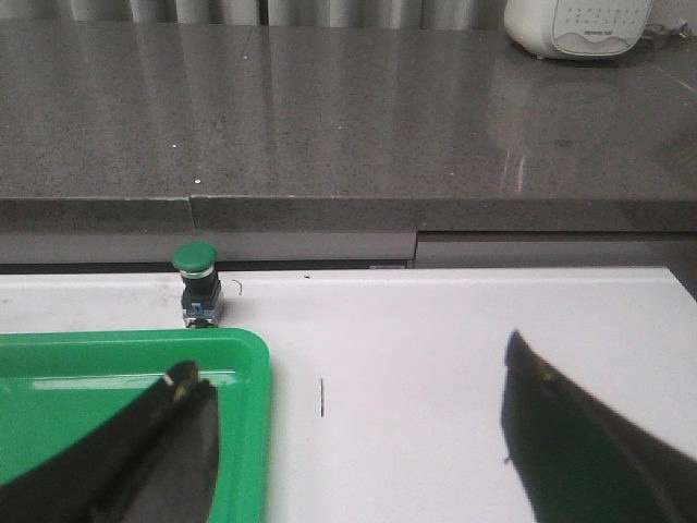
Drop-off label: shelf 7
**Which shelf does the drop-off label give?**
The label gives shelf 7.

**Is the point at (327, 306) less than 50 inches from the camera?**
Yes

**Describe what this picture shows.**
A gripper's two dark fingers reach over a white table with a green tray and a small green-topped device on it, with a dark stone counter behind.

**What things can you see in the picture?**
There is a green tray, a small black device with a round green top, a white plastic appliance, a white table, a dark stone counter and two dark gripper fingers.

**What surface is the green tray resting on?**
The green tray is on a white tabletop.

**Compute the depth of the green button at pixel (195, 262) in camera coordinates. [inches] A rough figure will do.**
18 inches.

